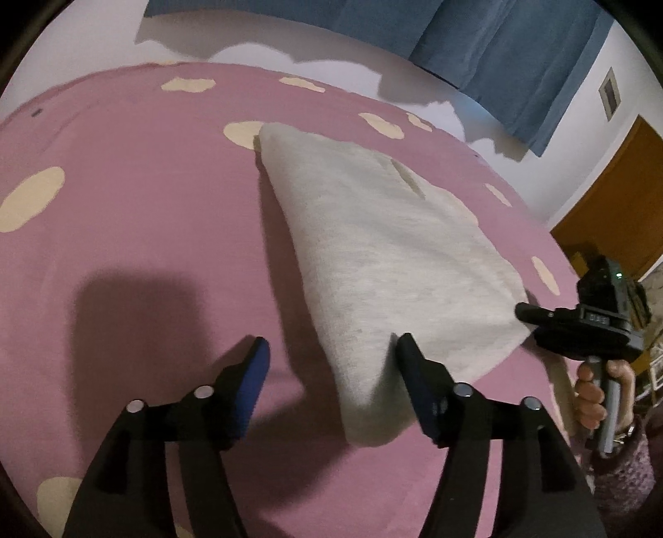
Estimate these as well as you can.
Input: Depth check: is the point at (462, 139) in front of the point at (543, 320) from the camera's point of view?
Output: Nope
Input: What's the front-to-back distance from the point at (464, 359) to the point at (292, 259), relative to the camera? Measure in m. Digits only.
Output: 0.032
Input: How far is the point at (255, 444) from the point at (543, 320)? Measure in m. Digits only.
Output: 0.240
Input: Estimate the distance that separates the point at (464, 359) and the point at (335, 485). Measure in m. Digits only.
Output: 0.098
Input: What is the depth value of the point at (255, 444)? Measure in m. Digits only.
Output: 0.088
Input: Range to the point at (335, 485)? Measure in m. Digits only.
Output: 0.085
